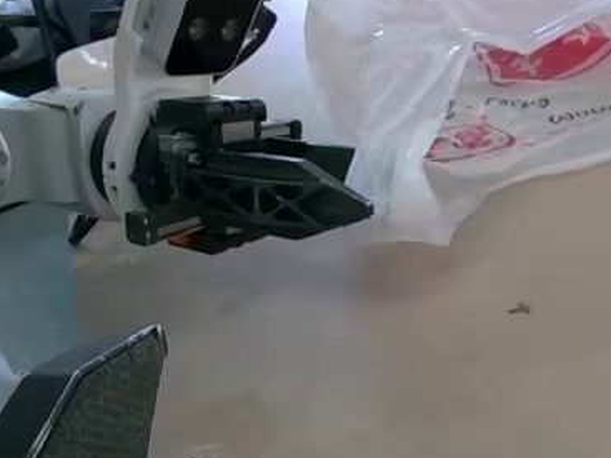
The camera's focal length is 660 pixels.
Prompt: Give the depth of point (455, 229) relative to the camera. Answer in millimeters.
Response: Roughly 302 mm.

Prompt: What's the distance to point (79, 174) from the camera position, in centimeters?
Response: Roughly 30.7 cm.

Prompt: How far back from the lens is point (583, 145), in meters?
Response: Roughly 0.328 m.

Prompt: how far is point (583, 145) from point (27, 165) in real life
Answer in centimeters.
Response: Roughly 27.0 cm.

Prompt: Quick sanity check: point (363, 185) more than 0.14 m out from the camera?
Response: Yes.

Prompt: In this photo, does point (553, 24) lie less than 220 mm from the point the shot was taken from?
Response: No.

